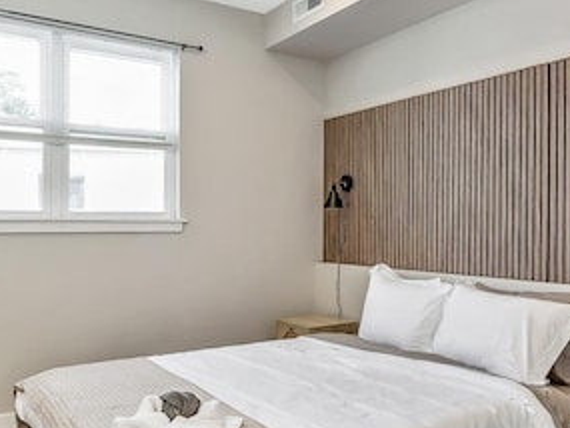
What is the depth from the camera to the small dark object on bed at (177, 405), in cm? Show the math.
Edges: (161, 405), (201, 405)
Actual size across the view ≈ 13.9 cm
Size in pixels = 201 − 161 = 40 px
Focal length ≈ 560 px
Depth = focal length × actual size ÷ size in pixels = 560 × 13.9 ÷ 40 = 194.6 cm
